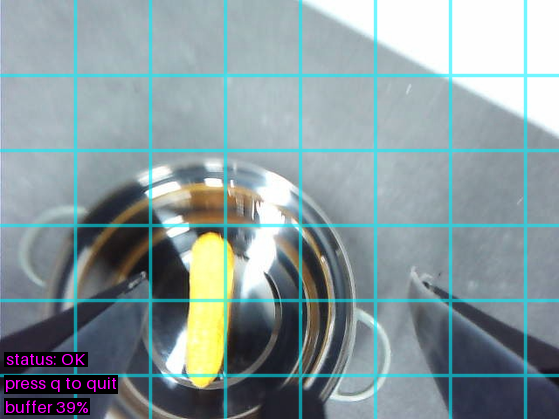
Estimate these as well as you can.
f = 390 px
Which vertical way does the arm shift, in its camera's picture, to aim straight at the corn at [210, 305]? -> Down.
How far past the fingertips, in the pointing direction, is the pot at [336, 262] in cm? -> 18.2 cm.
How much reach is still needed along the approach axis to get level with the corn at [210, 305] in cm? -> 18.1 cm.
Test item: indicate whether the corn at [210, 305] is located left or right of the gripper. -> Left.
